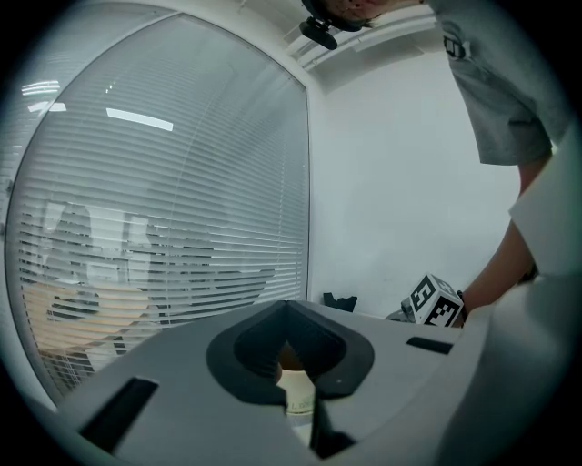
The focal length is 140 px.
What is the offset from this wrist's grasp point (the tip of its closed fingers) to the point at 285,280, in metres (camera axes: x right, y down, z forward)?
(-0.027, 0.152, 0.462)

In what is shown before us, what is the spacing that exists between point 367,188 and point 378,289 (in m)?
0.51

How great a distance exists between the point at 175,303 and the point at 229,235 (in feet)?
0.80

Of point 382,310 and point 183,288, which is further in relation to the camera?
point 382,310

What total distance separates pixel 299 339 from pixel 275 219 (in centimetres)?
49.1

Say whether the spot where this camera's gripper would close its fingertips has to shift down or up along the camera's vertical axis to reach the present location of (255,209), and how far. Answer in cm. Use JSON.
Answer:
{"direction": "up", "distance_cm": 13.7}

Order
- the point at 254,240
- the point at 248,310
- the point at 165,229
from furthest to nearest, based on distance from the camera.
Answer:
the point at 254,240, the point at 165,229, the point at 248,310

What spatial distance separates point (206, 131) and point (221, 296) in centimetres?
52.9

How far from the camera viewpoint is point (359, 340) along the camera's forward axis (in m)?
0.05

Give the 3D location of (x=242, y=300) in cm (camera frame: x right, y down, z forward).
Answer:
(-15.6, 22.0, 40.6)

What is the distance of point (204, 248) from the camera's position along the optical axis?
342 mm

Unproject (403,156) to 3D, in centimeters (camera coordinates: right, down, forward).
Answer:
(57.9, -39.6, 53.2)

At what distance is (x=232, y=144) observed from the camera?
42.4 cm

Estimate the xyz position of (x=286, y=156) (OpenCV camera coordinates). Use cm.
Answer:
(-1.7, -38.1, 62.5)

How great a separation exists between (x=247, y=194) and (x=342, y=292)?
64.4 centimetres

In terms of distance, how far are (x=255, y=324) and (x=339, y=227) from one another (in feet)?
2.29

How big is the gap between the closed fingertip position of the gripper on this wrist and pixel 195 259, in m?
0.34

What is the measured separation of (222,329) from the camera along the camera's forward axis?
0.196 ft

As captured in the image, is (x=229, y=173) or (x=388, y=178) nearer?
(x=229, y=173)

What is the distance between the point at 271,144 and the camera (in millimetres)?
555

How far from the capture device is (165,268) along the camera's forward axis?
0.866ft

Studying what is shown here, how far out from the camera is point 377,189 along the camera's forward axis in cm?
60.6

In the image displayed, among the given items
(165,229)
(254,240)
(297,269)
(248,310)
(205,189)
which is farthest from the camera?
(297,269)

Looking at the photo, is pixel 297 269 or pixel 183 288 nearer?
pixel 183 288

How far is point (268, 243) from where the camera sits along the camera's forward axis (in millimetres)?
512

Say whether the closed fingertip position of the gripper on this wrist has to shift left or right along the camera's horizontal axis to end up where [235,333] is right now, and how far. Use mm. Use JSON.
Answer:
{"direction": "left", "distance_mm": 36}

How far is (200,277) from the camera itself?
32.8 centimetres
